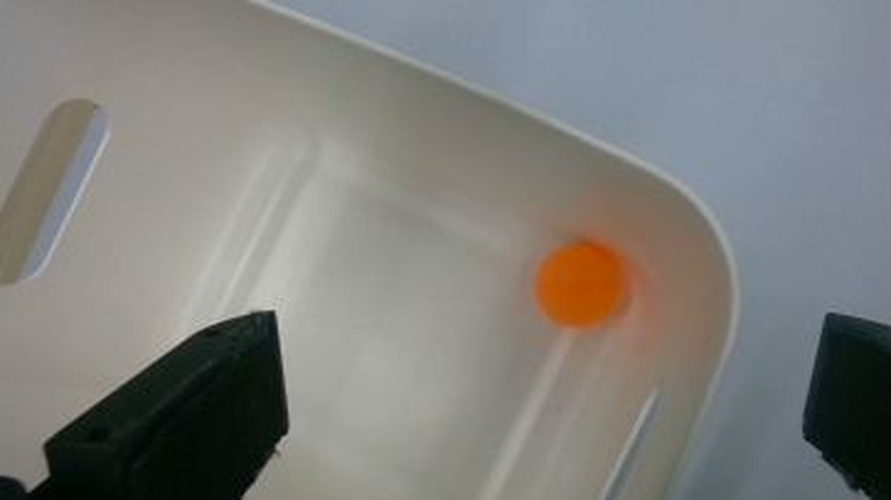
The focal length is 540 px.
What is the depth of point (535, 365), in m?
0.279
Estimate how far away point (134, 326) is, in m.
0.282
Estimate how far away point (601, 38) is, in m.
0.289
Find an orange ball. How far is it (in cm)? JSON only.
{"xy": [579, 272], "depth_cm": 27.6}
